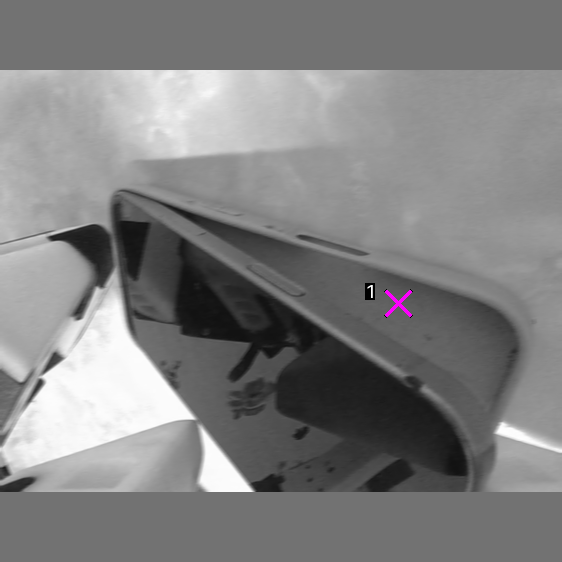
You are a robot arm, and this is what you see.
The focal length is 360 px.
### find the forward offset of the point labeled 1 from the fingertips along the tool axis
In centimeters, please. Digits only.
1.6

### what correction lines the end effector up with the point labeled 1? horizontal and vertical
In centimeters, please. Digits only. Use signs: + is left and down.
-2.4, -3.0

